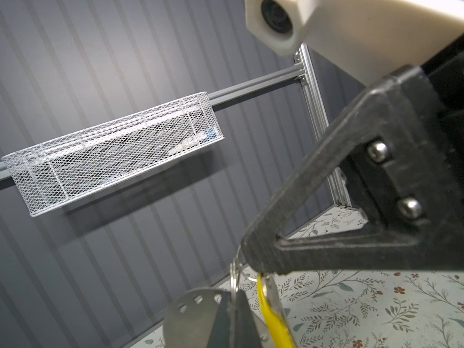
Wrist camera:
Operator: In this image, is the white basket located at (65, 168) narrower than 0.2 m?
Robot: yes
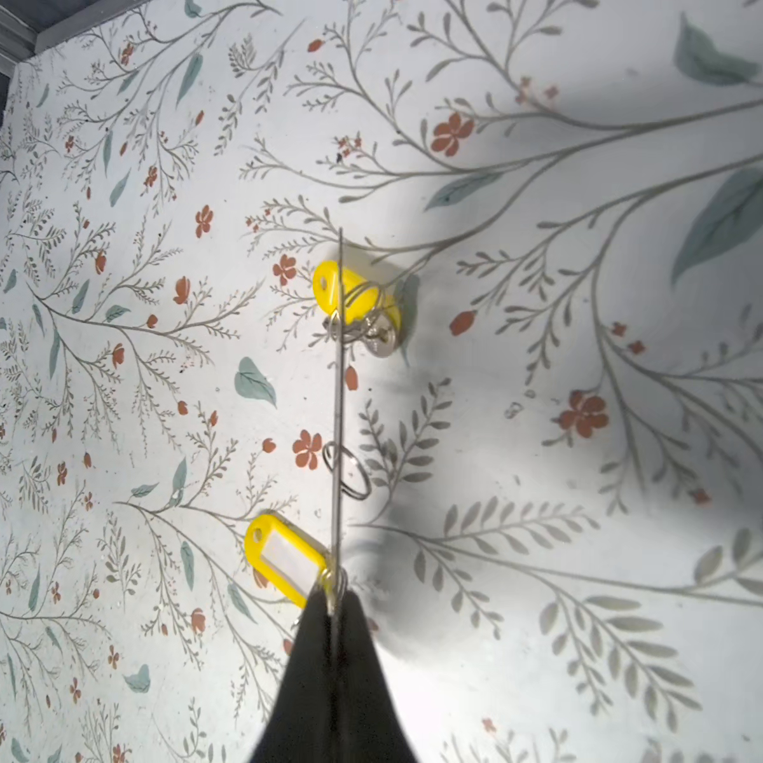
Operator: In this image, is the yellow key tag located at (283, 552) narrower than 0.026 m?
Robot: no
